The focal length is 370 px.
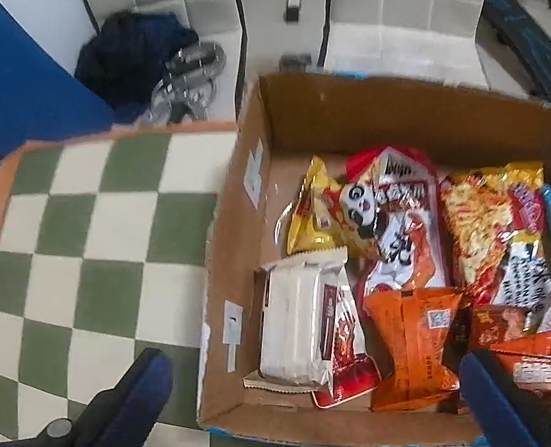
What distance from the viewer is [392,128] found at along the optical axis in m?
0.304

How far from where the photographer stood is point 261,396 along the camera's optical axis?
280mm

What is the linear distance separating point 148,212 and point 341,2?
745mm

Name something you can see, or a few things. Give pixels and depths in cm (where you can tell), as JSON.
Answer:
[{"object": "blue mat", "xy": [0, 78]}, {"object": "orange pack", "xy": [417, 341], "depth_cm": 24.4}, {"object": "green-and-cream checkered table", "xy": [102, 258], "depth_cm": 35.1}, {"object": "white wafer pack", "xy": [297, 318], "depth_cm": 26.5}, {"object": "brown cardboard box", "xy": [432, 114], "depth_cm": 28.0}, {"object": "yellow noodle pack", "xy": [492, 228], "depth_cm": 27.2}]

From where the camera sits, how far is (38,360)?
1.046 ft

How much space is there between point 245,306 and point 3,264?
12.95 inches

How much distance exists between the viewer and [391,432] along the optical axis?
194 millimetres

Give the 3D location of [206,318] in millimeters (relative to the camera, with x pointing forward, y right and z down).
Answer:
(205, -40, 54)

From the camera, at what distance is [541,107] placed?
0.238 meters

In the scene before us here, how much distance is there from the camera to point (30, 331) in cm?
33.2

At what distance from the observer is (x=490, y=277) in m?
0.260

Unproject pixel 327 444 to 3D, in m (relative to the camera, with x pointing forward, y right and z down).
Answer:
(0.171, 0.026, 0.119)

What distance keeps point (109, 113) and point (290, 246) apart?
2.252 ft

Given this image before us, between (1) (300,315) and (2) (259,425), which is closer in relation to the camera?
(2) (259,425)

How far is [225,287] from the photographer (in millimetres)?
242

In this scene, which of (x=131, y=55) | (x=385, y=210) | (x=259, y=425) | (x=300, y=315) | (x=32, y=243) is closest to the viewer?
(x=259, y=425)

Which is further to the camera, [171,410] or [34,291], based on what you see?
[34,291]

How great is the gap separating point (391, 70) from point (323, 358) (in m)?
0.731
